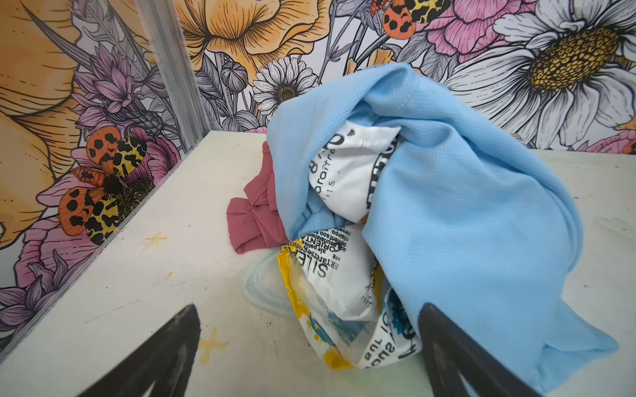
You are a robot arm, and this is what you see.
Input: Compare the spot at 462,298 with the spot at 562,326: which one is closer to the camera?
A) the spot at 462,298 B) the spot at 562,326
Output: A) the spot at 462,298
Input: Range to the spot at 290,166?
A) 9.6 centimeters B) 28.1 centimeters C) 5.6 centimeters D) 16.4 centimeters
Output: D) 16.4 centimeters
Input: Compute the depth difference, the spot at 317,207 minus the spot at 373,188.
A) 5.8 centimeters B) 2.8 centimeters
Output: B) 2.8 centimeters
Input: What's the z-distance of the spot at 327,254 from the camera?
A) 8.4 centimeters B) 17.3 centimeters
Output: B) 17.3 centimeters
